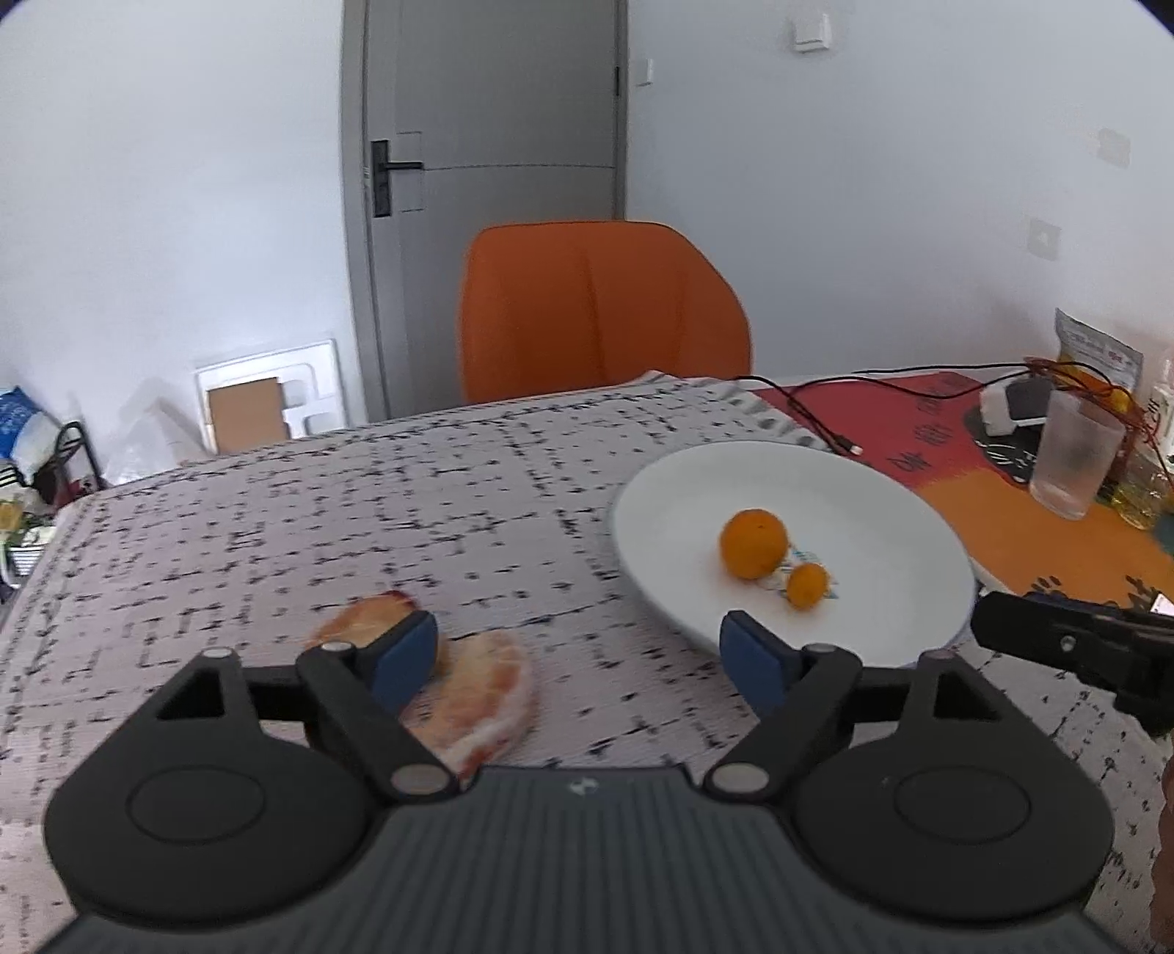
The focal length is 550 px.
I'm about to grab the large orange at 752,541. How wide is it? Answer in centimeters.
Probably around 3.9 cm.

